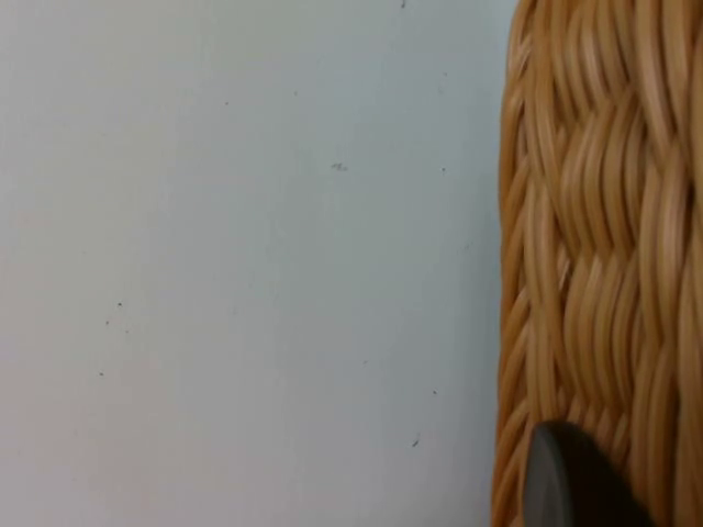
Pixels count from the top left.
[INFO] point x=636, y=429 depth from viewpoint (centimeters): 10.5
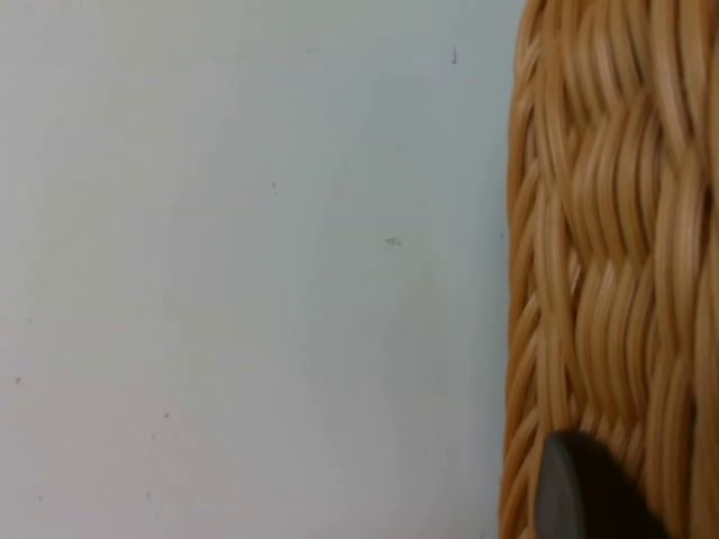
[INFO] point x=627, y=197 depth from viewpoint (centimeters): 11.6
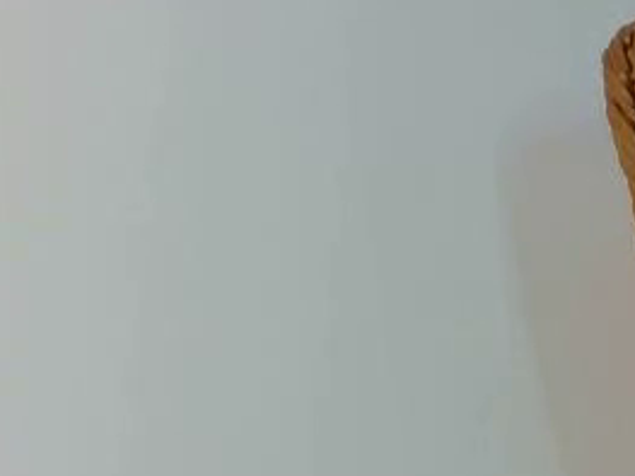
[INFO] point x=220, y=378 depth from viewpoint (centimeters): 52.4
